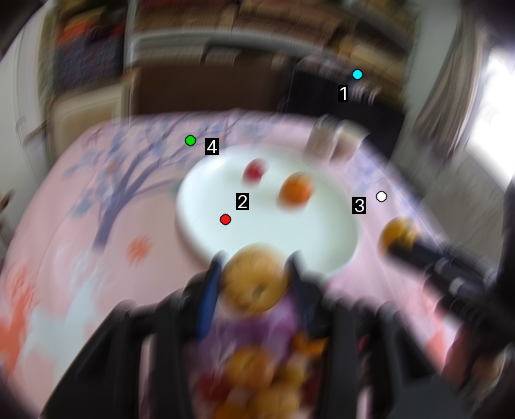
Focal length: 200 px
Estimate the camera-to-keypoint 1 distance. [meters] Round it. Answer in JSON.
{"value_m": 1.00}
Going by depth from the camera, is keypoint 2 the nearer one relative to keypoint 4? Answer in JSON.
{"value": true}
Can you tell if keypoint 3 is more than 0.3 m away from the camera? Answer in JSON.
{"value": true}
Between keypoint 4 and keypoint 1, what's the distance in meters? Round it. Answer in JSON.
{"value_m": 1.33}
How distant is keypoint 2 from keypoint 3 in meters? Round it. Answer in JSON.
{"value_m": 0.34}
